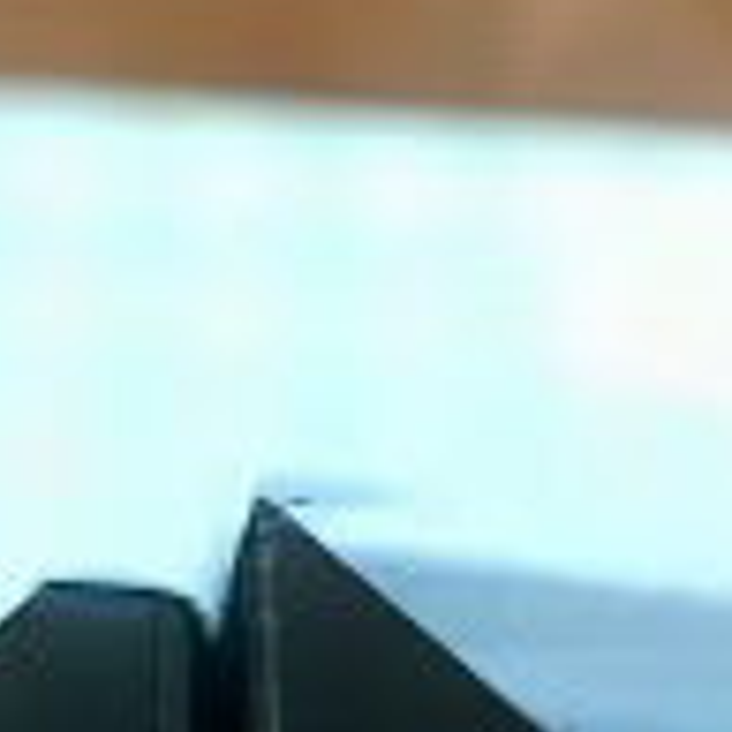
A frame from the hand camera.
| the point at (599, 3) depth estimate | 91.6 cm |
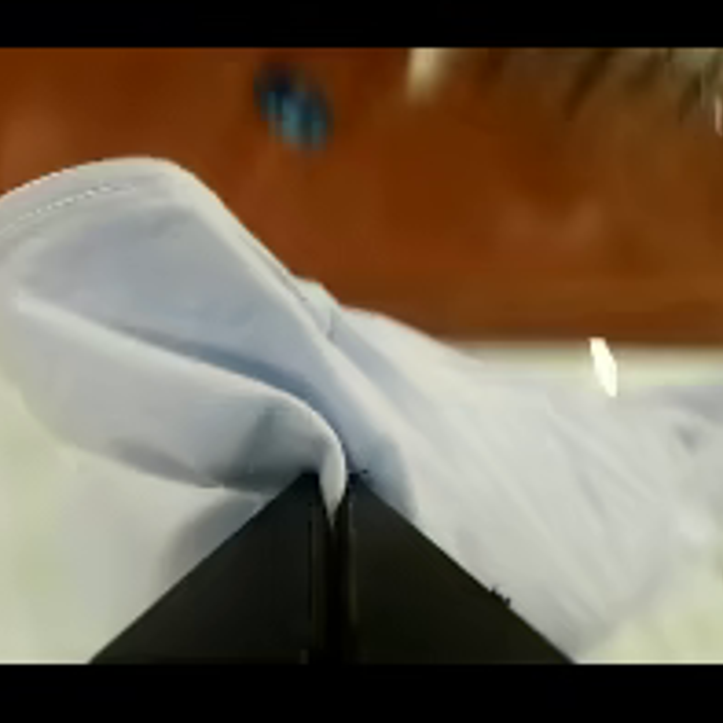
| the point at (93, 519) depth estimate | 60.1 cm |
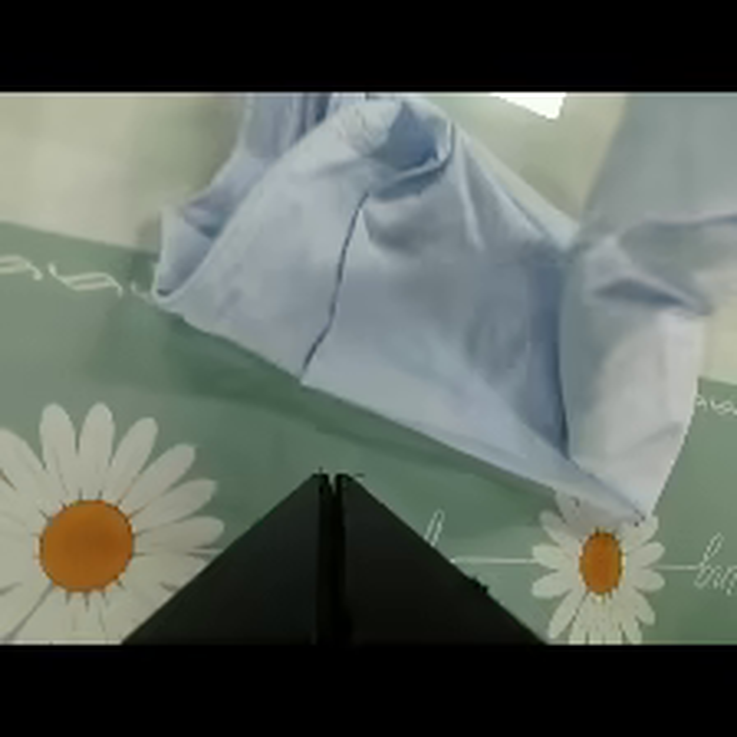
| the point at (340, 343) depth estimate | 40.1 cm |
